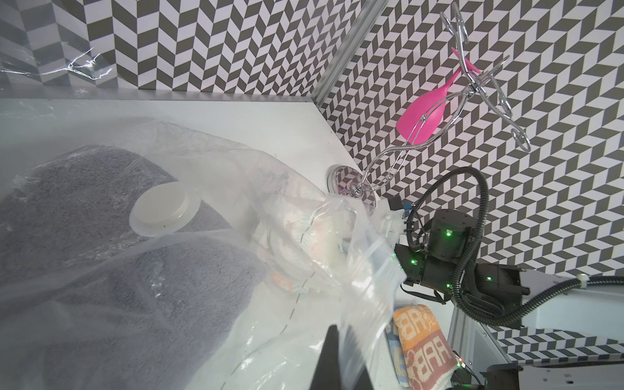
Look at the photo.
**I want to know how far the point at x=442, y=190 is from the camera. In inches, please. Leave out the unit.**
24.6

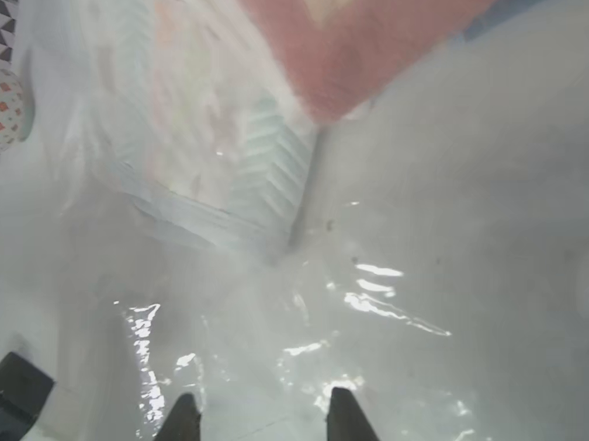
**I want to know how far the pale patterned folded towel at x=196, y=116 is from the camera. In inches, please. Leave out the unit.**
7.3

